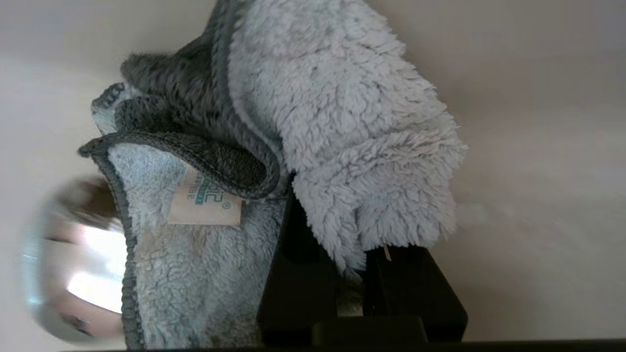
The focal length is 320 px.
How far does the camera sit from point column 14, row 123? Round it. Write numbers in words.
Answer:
Thirteen centimetres.
